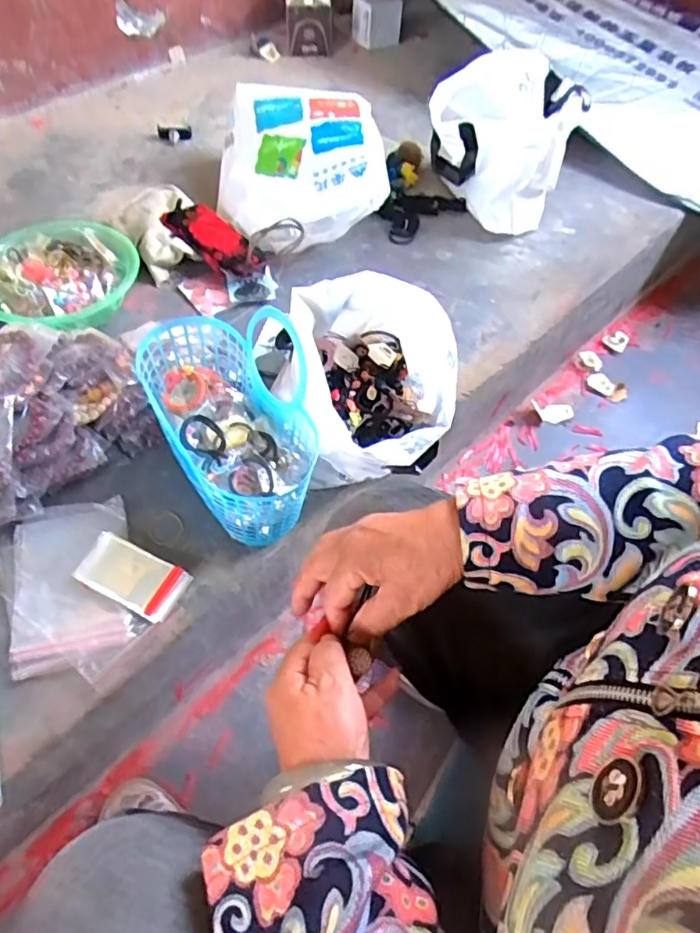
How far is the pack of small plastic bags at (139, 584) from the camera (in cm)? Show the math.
Edge pixels: (88, 551), (177, 602)
Real span ≈ 11.9 cm
Apparent span = sqrt((177 - 88)^2 + (602 - 551)^2) = 103 px
Focal length ≈ 600 px
Distance = focal length * real span / apparent span = 600 * 11.9 / 103 = 69.3 cm
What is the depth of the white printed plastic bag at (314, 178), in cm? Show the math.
Edge pixels: (218, 178), (388, 178)
Real span ≈ 30.8 cm
Apparent span = 388 - 218 = 170 px
Distance = focal length * real span / apparent span = 600 * 30.8 / 170 = 108.7 cm
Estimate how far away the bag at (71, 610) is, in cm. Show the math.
Edge pixels: (90, 503), (90, 683)
Real span ≈ 20.5 cm
Apparent span = 683 - 503 = 180 px
Distance = focal length * real span / apparent span = 600 * 20.5 / 180 = 68.3 cm
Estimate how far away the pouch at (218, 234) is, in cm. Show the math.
Edge pixels: (176, 203), (256, 270)
Real span ≈ 18.1 cm
Apparent span = sqrt((256 - 176)^2 + (270 - 203)^2) = 104 px
Distance = focal length * real span / apparent span = 600 * 18.1 / 104 = 104.4 cm
